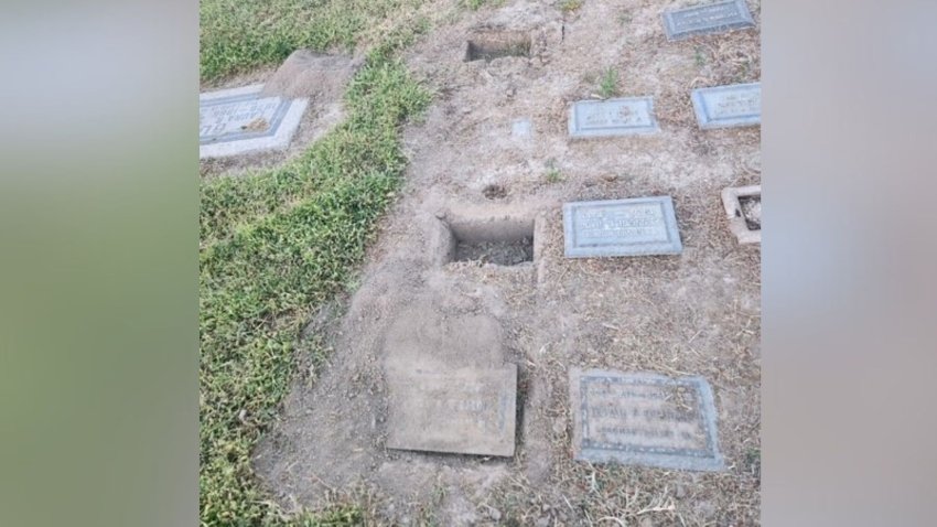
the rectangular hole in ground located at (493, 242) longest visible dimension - 0.4 metres
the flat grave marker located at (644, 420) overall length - 0.5 metres
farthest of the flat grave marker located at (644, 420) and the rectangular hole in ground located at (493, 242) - the rectangular hole in ground
